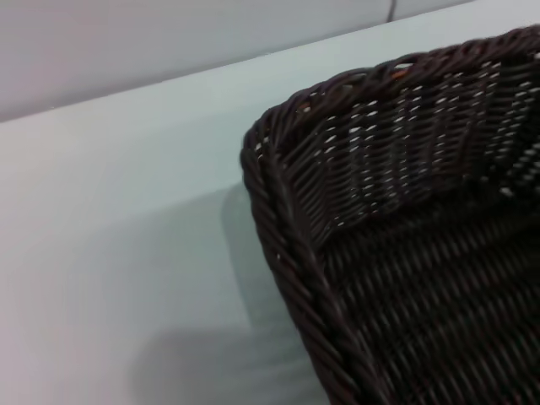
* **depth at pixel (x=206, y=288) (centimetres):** 35.8
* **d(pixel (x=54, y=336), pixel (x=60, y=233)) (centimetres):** 8.0
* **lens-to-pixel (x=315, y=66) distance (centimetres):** 48.4
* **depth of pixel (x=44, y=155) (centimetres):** 42.9
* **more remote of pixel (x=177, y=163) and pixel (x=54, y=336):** pixel (x=177, y=163)
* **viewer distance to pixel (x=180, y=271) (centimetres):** 36.5
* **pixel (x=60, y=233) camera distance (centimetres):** 38.4
